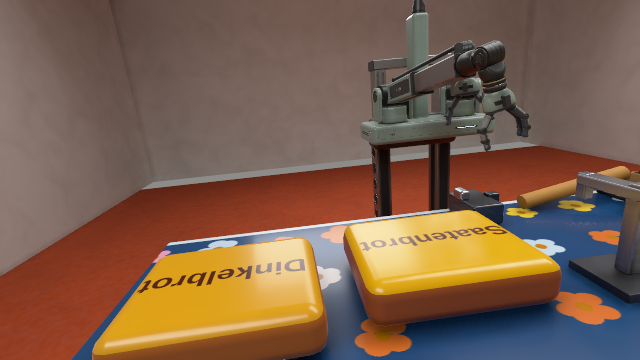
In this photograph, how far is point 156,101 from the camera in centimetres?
499.3

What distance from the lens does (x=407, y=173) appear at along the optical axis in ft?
14.300

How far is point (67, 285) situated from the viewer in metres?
2.285

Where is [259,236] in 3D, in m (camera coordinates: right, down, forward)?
(-0.179, 0.167, 0.920)

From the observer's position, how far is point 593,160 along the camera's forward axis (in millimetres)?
4132

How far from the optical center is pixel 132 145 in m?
4.776

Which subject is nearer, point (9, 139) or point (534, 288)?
point (534, 288)

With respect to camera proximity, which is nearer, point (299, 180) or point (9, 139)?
point (9, 139)

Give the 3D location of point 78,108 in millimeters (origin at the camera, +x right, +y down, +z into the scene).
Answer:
(-2843, -842, 3663)

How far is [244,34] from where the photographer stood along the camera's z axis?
15.938 ft

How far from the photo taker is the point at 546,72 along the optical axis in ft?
16.353

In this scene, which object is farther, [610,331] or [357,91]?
[357,91]

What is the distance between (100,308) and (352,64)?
15.021 ft

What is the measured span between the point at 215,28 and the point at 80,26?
5.603 ft

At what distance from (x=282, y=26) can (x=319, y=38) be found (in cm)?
60.5

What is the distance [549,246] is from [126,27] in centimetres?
580.0

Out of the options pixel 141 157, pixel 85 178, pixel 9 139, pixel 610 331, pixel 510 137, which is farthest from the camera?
pixel 510 137

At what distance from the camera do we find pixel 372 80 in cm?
168.8

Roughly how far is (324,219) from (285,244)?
7.852 ft

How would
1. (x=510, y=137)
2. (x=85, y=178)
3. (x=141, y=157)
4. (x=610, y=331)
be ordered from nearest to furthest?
(x=610, y=331) < (x=85, y=178) < (x=141, y=157) < (x=510, y=137)

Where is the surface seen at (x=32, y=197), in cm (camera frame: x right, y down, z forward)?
(-268.2, 16.3, 290.2)

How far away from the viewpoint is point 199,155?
207.55 inches

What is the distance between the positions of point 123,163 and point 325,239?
15.140 ft
